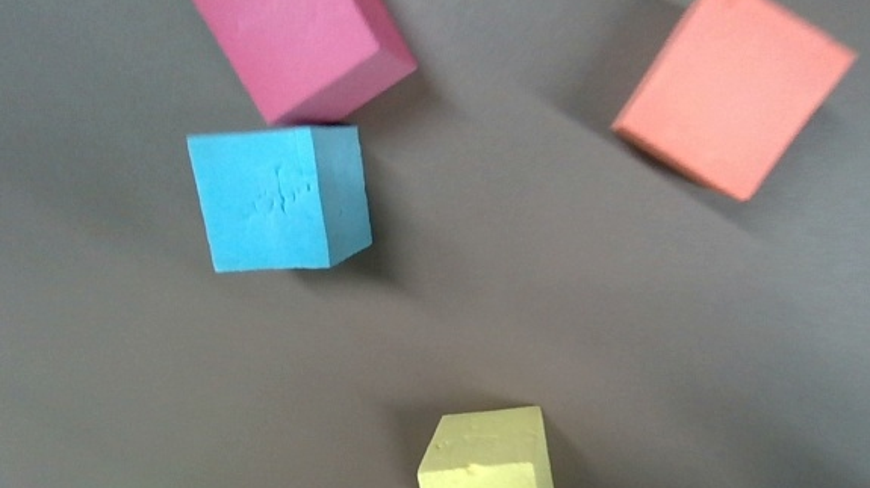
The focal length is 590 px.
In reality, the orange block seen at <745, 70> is 0.061 m wide.
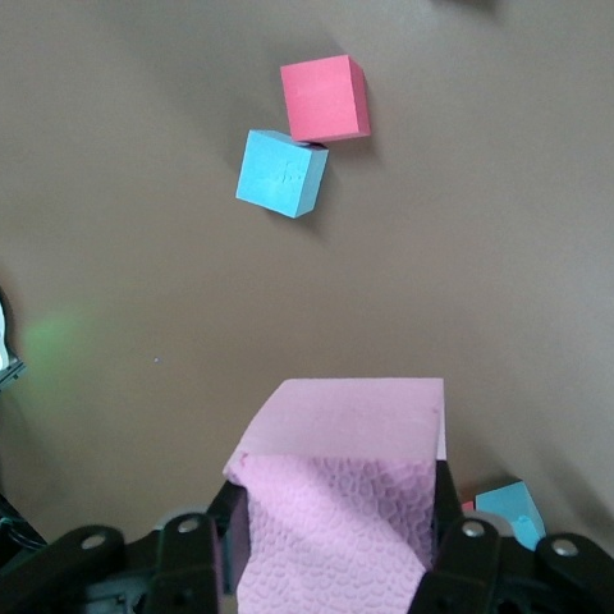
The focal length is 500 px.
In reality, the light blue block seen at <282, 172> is 0.073 m wide.
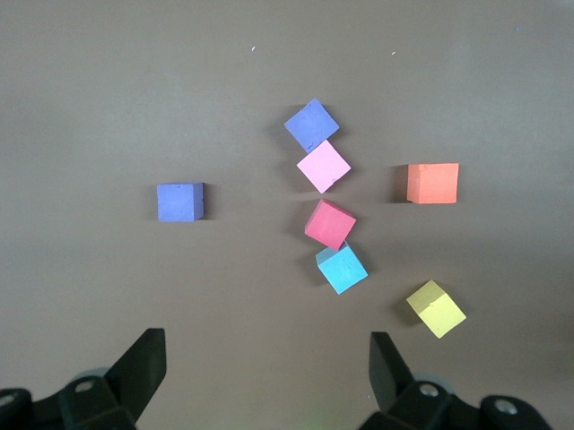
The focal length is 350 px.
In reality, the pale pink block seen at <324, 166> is 0.059 m wide.
